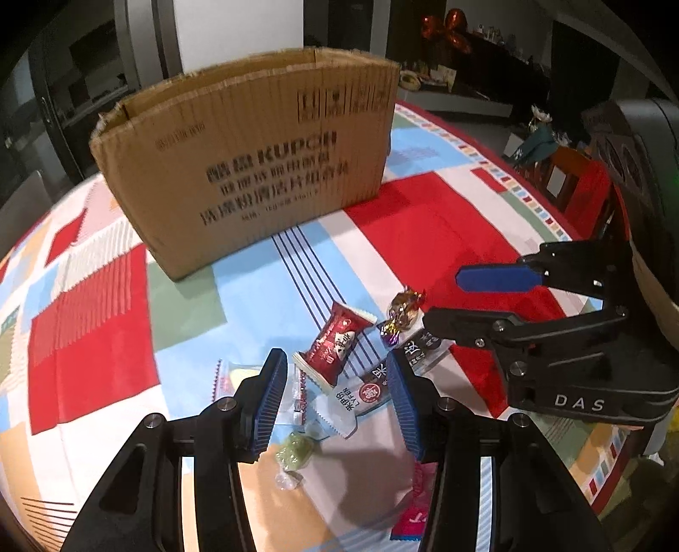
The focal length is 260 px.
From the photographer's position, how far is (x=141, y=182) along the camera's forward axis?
0.400 ft

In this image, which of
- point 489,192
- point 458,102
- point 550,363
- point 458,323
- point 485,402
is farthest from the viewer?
point 458,102

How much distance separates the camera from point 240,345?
0.601 ft

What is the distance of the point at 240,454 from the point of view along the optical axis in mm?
64

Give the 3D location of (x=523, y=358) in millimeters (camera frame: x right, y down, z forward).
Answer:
(72, 27, 79)

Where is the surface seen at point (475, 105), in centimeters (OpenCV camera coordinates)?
(152.9, -200.6, 202.7)

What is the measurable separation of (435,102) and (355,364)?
8.564 feet

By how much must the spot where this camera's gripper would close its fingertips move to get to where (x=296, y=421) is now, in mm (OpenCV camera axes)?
(-26, 52, 25)

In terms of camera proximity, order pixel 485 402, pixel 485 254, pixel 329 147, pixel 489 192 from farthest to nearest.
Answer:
pixel 489 192 → pixel 485 254 → pixel 329 147 → pixel 485 402

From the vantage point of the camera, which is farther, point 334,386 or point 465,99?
point 465,99

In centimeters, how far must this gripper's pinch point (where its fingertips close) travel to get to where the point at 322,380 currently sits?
4.1

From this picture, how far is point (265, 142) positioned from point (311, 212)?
9.4 cm

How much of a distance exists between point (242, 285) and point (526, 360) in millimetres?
205

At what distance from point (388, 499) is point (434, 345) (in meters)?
0.113

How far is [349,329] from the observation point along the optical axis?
175mm

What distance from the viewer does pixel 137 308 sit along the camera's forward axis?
0.636 feet

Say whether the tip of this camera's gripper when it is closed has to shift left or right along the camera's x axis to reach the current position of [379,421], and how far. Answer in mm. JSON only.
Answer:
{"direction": "right", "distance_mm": 29}

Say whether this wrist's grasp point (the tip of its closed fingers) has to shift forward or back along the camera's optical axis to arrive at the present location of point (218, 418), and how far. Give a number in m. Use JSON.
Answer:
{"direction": "back", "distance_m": 0.062}

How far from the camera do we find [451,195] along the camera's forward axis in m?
0.291

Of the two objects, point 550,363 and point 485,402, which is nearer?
point 550,363

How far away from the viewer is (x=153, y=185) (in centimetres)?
13.0

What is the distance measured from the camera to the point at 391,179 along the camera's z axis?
299mm

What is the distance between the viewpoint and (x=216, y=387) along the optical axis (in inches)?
6.23

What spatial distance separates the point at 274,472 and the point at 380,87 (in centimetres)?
28.8

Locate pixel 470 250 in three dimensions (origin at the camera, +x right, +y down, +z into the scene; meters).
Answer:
(0.138, -0.039, 0.242)

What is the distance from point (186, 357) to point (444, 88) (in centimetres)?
277.0
